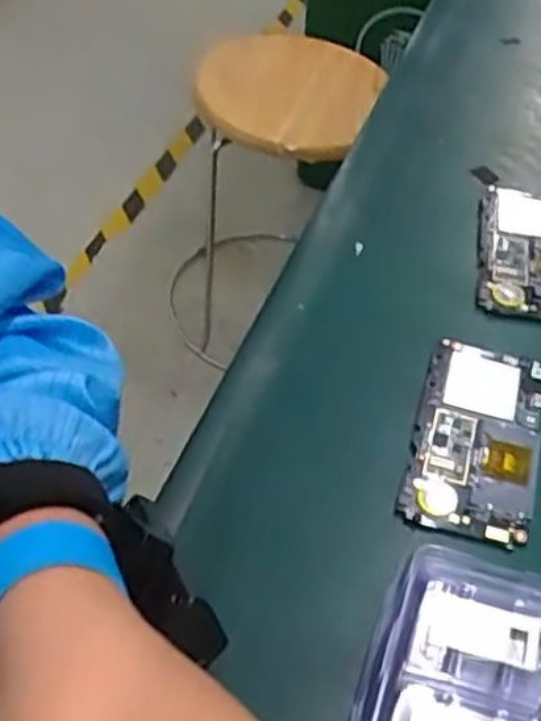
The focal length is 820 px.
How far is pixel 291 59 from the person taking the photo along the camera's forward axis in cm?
120.2

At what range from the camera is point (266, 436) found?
1.455ft

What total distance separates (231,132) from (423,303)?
0.67m

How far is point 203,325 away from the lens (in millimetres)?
1468

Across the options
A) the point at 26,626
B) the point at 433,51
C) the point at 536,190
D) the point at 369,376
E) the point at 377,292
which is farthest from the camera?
the point at 433,51

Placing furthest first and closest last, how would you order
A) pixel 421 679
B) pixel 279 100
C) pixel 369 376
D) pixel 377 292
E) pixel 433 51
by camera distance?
pixel 279 100
pixel 433 51
pixel 377 292
pixel 369 376
pixel 421 679

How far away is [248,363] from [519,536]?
0.18 metres

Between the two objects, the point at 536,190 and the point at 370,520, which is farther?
the point at 536,190

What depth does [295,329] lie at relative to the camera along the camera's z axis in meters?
0.49

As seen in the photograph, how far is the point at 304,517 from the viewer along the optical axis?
414 mm

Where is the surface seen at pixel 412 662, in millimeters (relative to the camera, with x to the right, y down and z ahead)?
(57, 119, 318)

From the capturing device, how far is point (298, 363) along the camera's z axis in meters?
0.48

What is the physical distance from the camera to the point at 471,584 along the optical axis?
33.8 cm

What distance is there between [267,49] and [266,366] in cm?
85.0

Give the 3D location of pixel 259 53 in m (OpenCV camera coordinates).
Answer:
(-0.012, -0.432, 1.181)

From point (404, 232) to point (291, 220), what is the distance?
3.637ft

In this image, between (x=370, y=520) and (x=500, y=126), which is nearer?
(x=370, y=520)

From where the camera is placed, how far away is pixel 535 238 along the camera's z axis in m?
0.54

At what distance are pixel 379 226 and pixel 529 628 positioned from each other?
0.30 metres

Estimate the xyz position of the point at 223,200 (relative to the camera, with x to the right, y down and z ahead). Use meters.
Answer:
(-0.087, -0.306, 1.604)

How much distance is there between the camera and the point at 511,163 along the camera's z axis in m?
0.62

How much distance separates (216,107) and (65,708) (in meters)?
1.01

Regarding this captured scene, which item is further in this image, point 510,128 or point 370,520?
point 510,128
